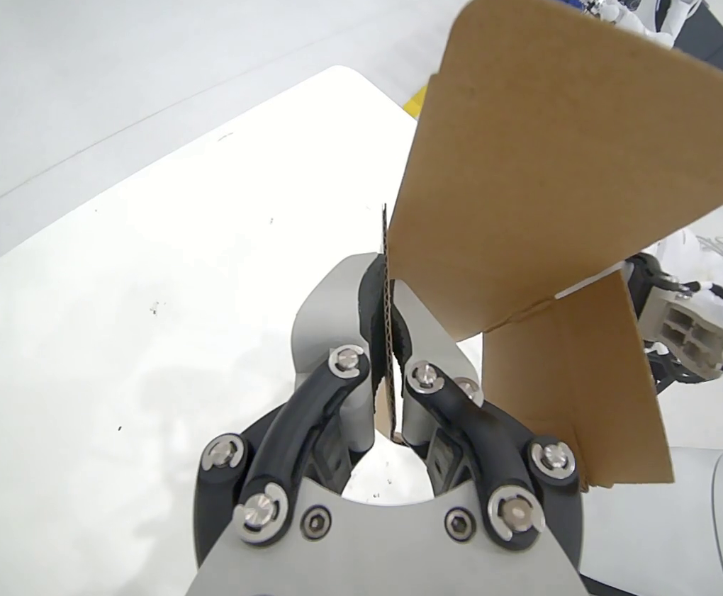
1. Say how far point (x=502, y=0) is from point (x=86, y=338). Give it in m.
0.391m
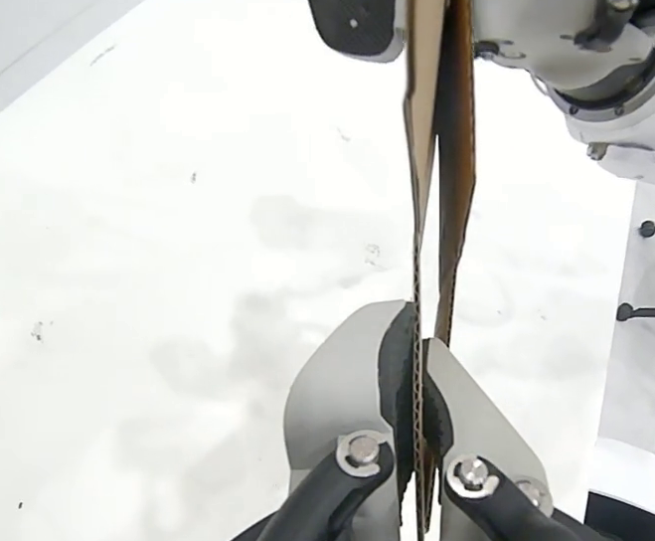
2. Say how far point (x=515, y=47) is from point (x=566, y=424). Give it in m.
0.354m
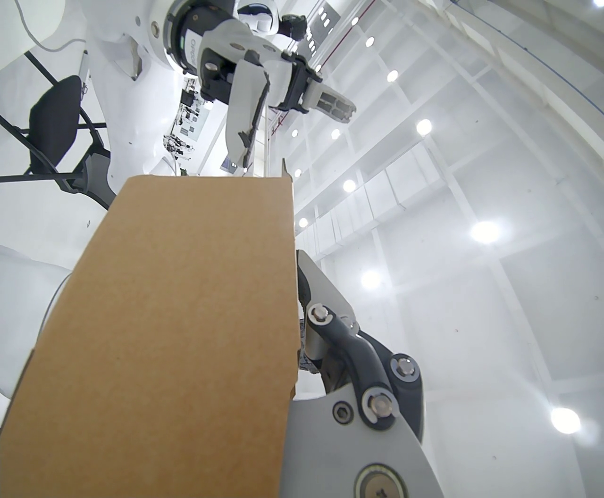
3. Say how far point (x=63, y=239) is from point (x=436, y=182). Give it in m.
5.870m
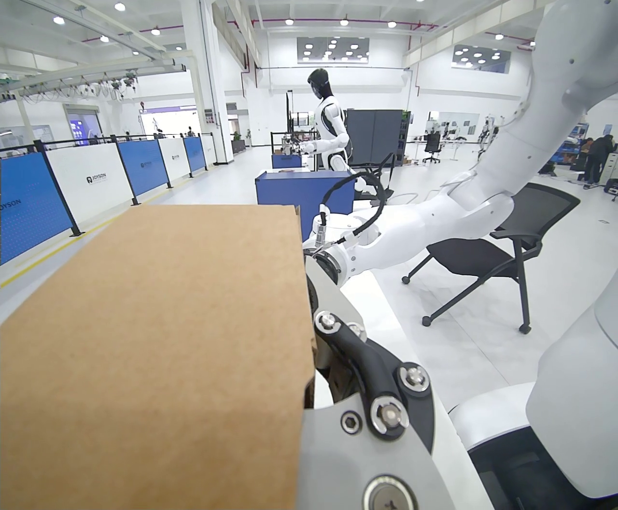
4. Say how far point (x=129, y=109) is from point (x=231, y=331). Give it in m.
8.187m
